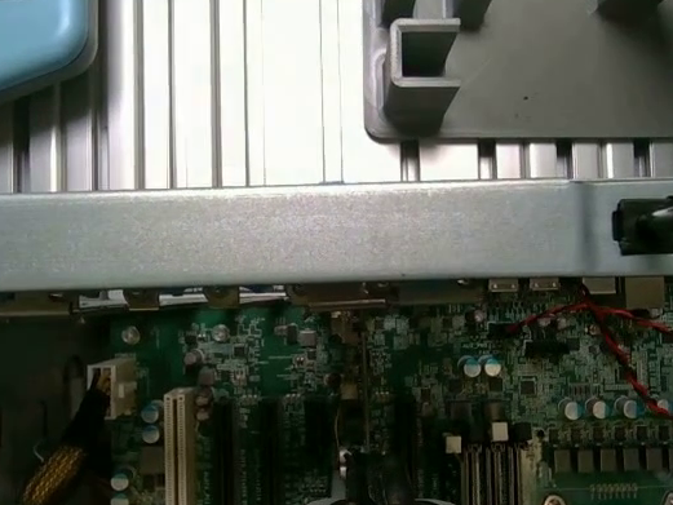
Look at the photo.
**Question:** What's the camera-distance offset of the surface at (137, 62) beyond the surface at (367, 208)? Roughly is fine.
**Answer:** roughly 18 cm

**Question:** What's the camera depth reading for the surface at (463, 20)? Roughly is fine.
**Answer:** roughly 26 cm

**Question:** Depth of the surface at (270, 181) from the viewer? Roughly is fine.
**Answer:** roughly 26 cm

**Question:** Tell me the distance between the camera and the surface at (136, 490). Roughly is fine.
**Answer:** roughly 23 cm

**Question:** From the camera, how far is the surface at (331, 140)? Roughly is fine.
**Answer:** roughly 26 cm

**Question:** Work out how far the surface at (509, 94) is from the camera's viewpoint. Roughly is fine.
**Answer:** roughly 26 cm

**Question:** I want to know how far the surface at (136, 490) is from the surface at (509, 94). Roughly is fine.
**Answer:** roughly 26 cm

